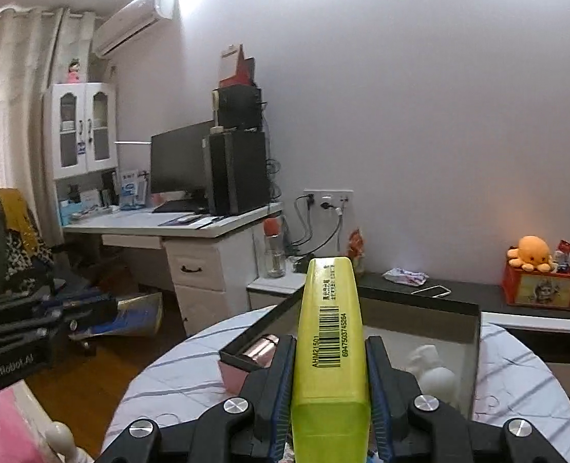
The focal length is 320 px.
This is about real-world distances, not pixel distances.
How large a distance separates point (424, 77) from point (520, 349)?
1.204 metres

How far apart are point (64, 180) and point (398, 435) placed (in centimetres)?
254.6

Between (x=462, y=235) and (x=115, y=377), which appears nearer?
(x=462, y=235)

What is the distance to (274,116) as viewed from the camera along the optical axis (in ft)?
5.016

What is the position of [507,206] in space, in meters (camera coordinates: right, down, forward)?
(0.938, -0.136, 1.115)

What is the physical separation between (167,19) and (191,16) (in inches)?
8.35

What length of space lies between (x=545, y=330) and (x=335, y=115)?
4.157 ft

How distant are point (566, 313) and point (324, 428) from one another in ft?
4.427

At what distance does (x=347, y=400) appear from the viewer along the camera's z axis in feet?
0.262

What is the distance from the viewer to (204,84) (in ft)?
5.541

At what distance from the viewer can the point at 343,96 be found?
134.9 centimetres

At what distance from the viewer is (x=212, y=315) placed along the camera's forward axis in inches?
50.91

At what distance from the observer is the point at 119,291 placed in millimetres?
2303

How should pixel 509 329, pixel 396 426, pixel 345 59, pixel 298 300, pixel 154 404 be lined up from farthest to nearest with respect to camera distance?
pixel 345 59 > pixel 509 329 > pixel 298 300 > pixel 154 404 > pixel 396 426

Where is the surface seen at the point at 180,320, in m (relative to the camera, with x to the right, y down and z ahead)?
(-0.698, 0.559, 1.948)

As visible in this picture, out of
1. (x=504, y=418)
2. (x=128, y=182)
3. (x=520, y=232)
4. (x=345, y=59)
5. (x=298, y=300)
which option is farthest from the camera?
(x=128, y=182)

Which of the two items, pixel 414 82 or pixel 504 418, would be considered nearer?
pixel 504 418

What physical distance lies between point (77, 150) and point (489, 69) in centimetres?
251.6

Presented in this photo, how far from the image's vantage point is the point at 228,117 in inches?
52.47

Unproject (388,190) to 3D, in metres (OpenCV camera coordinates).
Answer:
(0.458, -0.189, 1.357)

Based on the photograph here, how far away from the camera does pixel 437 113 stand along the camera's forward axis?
3.843 ft

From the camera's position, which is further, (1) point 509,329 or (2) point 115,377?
(2) point 115,377

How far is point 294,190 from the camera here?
1577mm
